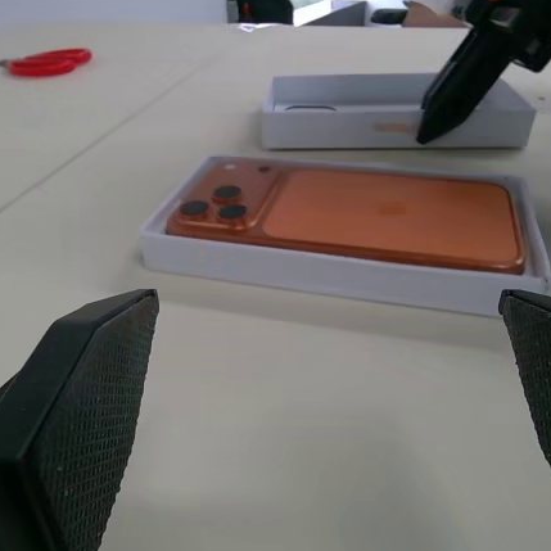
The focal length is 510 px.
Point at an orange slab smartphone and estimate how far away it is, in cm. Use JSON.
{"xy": [369, 215], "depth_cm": 24.0}
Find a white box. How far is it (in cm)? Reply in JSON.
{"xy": [292, 118], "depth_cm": 34.2}
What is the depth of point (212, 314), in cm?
21.8
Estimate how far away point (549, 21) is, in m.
0.27
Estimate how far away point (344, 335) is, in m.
0.20
